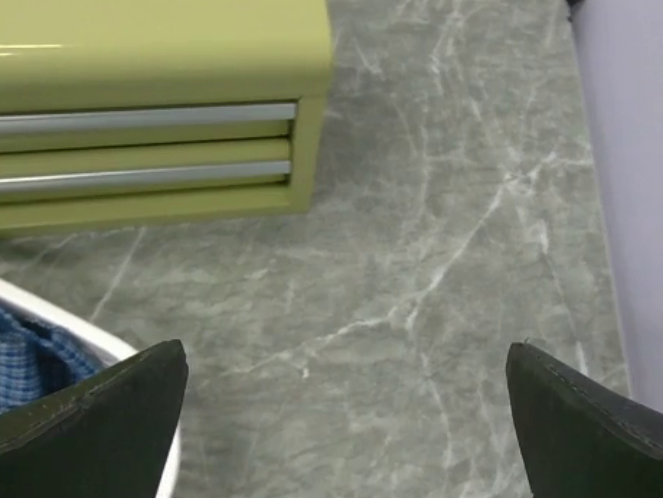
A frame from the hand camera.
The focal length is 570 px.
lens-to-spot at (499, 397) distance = 41.8 cm
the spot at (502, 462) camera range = 39.9 cm
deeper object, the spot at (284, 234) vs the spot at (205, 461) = The spot at (284, 234)
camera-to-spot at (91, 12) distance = 27.7 cm
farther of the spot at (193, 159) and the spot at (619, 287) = The spot at (619, 287)
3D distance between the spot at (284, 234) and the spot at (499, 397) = 20.8 cm
